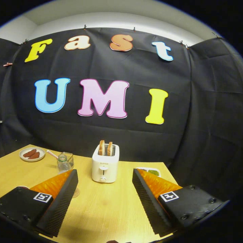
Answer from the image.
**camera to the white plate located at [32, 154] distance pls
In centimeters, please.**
53.6

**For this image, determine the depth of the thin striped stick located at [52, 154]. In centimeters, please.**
44.0

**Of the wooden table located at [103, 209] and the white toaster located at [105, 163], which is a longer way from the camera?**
white toaster

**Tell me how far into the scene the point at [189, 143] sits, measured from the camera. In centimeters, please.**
77.8

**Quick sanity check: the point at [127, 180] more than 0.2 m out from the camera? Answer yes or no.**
yes

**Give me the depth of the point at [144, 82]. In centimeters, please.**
75.4

